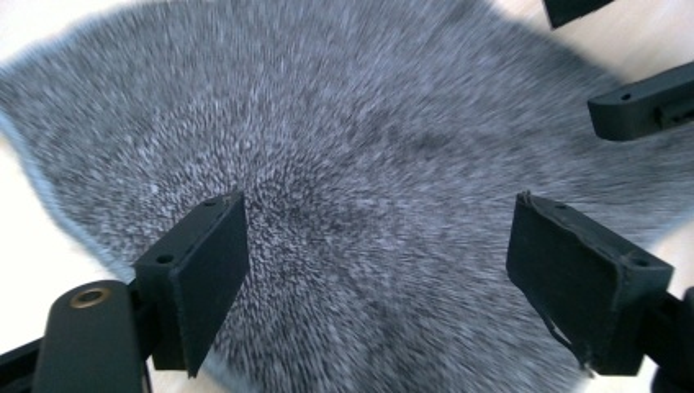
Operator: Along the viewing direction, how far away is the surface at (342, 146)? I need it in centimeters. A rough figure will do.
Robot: 17 cm or so.
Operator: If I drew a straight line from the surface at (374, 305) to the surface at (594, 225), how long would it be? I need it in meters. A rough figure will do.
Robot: I'd say 0.08 m.
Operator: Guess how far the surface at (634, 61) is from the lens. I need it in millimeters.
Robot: Close to 224 mm.
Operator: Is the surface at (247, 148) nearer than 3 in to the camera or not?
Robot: no
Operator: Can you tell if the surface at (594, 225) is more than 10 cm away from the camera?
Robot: no
